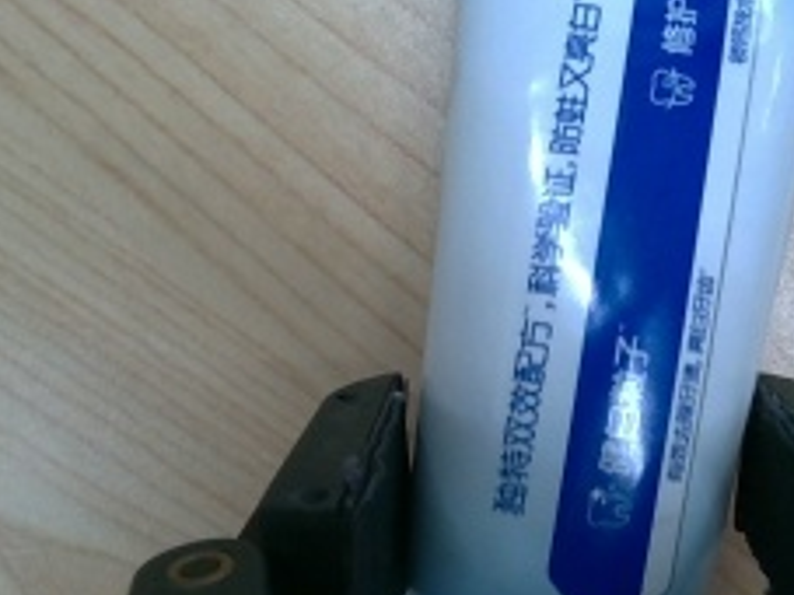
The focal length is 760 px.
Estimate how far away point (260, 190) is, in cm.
11.3
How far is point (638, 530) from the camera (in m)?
0.074
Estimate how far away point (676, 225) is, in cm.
7.4
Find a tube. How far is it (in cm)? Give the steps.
Pixel: (641, 75)
Edge pixels: (425, 367), (745, 401)
Size in pixels = sqrt((745 - 425)^2 + (401 - 367)^2) = 322 px
Actual size: about 3.4 cm
Distance from the camera = focal length * actual size / size in pixels = 760 * 3.4 / 322 = 8.0 cm
